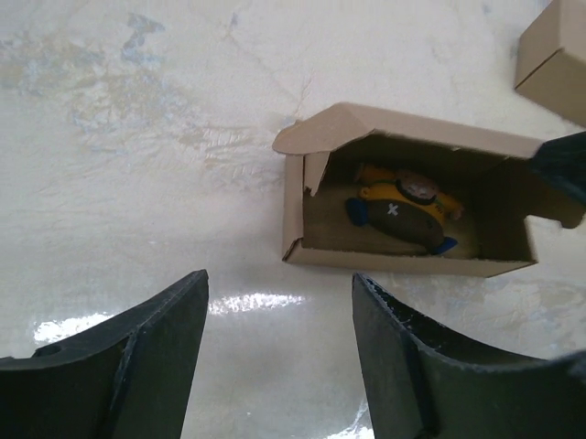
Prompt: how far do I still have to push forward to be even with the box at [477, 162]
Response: It's 0.14 m.

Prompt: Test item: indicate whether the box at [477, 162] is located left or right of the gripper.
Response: The answer is right.

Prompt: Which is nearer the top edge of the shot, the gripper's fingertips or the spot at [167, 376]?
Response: The gripper's fingertips are closer to the top edge than the spot at [167, 376].

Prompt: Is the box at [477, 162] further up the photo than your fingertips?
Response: Yes.

